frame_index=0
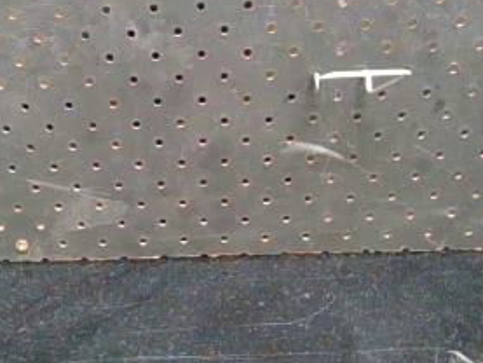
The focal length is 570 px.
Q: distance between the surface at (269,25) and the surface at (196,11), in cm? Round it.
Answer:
Around 4 cm
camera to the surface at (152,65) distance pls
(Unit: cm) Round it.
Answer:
Around 32 cm
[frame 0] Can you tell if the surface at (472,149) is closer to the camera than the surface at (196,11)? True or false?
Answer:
False
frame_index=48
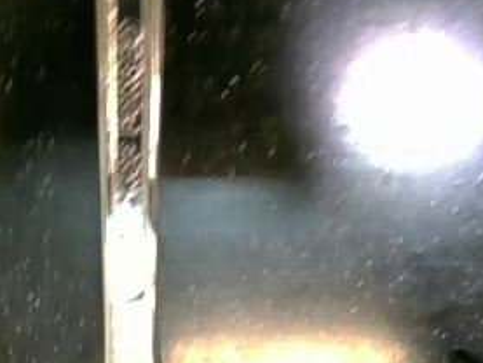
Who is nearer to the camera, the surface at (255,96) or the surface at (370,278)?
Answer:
The surface at (255,96)
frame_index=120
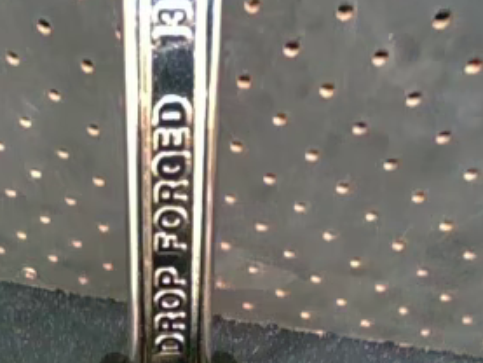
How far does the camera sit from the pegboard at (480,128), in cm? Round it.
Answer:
Around 19 cm
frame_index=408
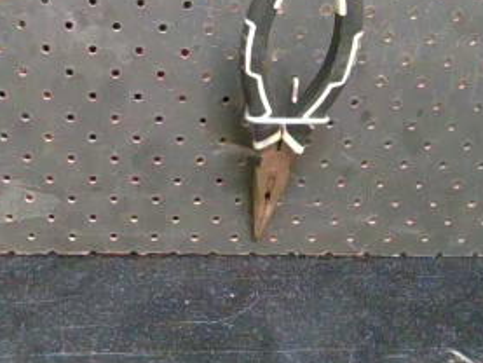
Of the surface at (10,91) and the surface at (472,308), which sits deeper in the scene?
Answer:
The surface at (472,308)
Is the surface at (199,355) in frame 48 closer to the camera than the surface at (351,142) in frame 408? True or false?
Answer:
True
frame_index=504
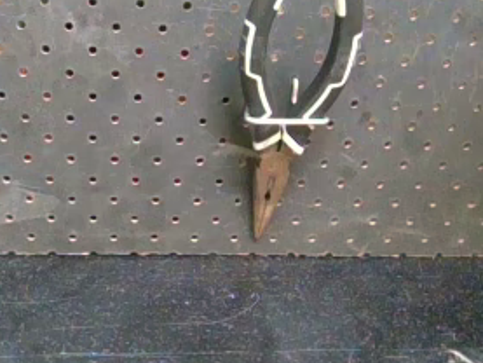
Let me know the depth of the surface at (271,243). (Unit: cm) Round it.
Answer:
Around 38 cm
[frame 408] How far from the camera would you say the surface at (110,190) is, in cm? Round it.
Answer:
Around 34 cm
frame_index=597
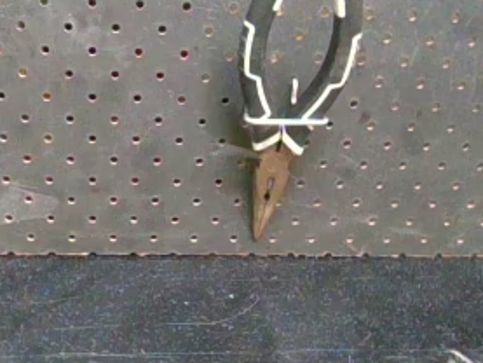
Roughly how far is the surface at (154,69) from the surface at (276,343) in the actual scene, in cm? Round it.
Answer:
Around 17 cm
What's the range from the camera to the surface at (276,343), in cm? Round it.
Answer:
Around 32 cm
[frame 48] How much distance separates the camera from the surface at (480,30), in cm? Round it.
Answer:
Around 12 cm
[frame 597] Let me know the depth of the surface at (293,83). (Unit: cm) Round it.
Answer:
Around 34 cm
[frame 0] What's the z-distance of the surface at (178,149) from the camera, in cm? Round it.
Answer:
Around 34 cm
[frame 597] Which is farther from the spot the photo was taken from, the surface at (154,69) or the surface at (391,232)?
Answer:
The surface at (391,232)
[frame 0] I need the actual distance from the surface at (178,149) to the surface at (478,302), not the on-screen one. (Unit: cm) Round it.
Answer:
Around 19 cm
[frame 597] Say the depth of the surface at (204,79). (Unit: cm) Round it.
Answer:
Around 33 cm
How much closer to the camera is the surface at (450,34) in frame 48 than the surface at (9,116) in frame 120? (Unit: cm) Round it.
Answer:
8 cm
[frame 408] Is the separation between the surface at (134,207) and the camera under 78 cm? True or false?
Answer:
True
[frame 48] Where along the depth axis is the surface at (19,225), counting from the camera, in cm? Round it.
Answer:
Around 13 cm
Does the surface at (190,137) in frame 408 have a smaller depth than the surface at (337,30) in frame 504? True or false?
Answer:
False
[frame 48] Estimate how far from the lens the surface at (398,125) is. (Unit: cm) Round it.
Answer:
Around 13 cm
